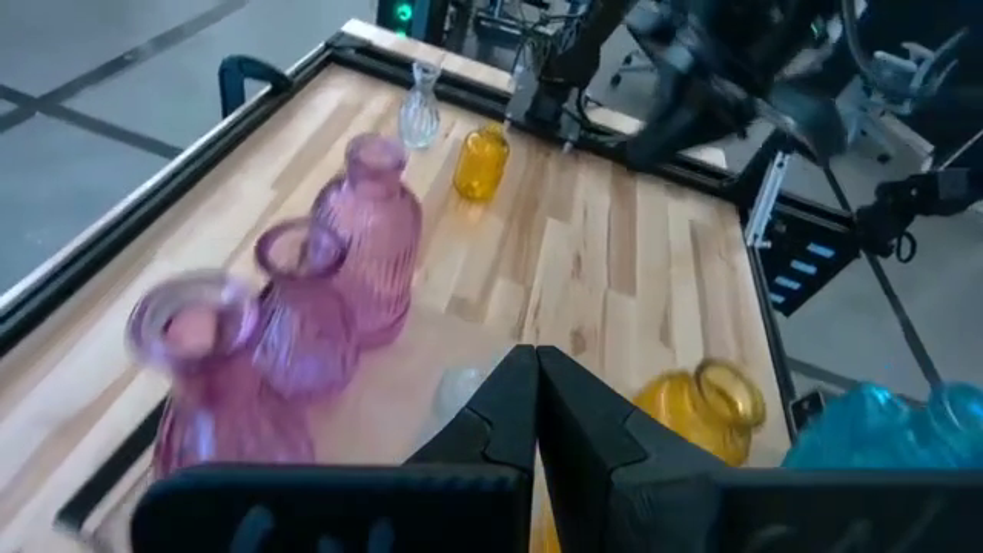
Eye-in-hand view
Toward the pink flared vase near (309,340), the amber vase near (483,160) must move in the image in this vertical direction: down.
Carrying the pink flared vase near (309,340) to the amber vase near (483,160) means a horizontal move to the right in the frame.
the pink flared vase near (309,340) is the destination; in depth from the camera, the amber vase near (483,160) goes closer
